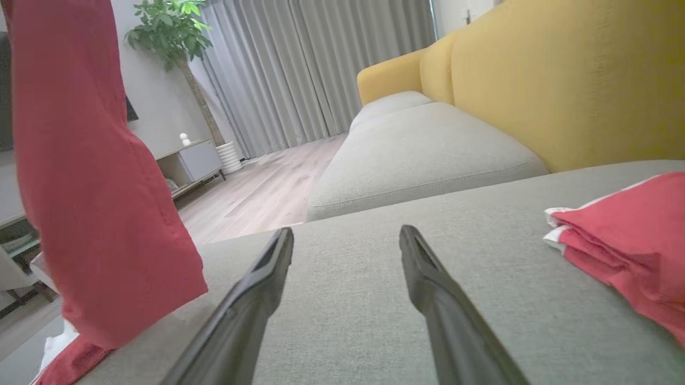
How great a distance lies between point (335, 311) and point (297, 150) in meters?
3.33

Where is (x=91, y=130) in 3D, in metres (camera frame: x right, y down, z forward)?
(-0.208, -0.069, 0.209)

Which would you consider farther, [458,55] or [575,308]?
[458,55]

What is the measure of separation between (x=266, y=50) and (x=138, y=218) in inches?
149.69

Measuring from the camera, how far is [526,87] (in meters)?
0.60

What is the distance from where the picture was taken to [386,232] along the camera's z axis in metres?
0.34

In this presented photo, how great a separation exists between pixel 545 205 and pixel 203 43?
3501mm

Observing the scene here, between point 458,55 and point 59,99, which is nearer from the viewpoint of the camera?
point 59,99

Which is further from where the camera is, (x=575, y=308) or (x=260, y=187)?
(x=260, y=187)

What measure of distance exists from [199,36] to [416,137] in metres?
3.08

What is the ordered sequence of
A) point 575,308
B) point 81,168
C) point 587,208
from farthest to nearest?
point 587,208 > point 81,168 > point 575,308

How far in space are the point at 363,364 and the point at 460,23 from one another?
2555mm

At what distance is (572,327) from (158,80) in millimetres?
3681

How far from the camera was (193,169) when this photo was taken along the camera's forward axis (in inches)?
101.12

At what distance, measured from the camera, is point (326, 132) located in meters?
3.68

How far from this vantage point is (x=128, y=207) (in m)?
0.23

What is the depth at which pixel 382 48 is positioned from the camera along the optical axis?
3.13 metres

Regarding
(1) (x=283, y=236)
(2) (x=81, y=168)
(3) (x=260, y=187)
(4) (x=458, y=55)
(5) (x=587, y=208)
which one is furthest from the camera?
(3) (x=260, y=187)

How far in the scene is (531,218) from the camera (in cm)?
28.3

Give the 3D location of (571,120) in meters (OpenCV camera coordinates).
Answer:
(0.422, -0.173, 0.470)

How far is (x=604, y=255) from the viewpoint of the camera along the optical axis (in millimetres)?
186

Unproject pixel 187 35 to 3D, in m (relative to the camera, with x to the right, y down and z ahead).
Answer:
(-1.622, -1.866, 2.676)

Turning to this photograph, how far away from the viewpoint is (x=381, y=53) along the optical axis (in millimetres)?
3160
